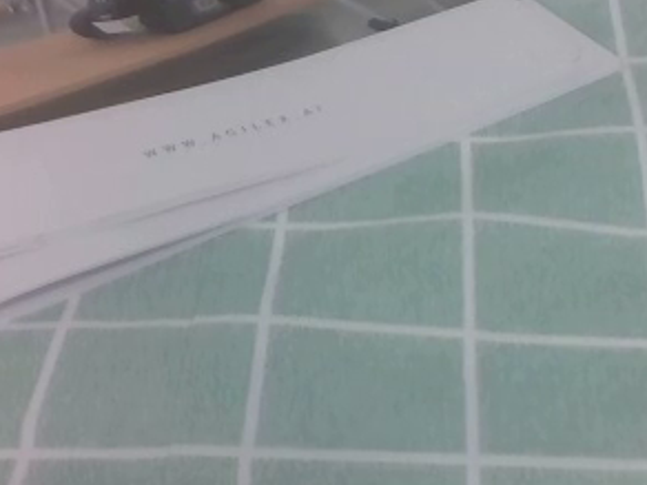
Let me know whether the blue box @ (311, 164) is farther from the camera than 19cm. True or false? not in view
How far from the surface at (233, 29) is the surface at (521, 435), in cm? 17.3
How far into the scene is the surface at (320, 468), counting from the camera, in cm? 27.6
